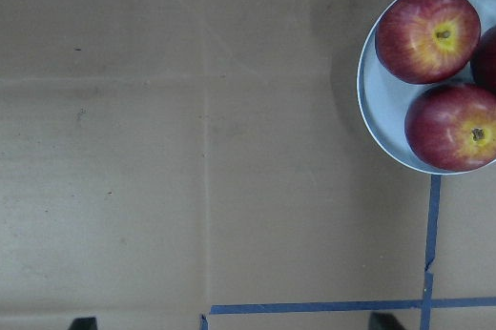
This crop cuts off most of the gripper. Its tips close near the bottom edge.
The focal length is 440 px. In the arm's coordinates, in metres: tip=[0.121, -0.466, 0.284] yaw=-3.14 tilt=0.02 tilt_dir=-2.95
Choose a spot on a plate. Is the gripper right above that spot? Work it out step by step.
Plate: at (382, 98)
Spot straight below the gripper: (207, 196)
Gap right in the picture ≈ 0.168 m
Gap up in the picture ≈ 0.092 m
Picture right, in the arm's axes = (cos(yaw), sin(yaw)) = (cos(-3.14), sin(-3.14)) = (-1.000, -0.002)
Picture up, in the arm's axes = (-sin(yaw), cos(yaw)) = (0.002, -1.000)
Move = gap right × picture right + gap up × picture up = 0.168 × (-1.000, -0.002) + 0.092 × (0.002, -1.000) = (-0.168, -0.092) m
Target = tip + move = (0.121, -0.466) + (-0.168, -0.092) = (-0.047, -0.558) m
Length of the move = √((-0.168)² + (-0.092)²) = 0.192 m
Lined up (within 0.02 m)? 0.192 ≥ 0.02, so no
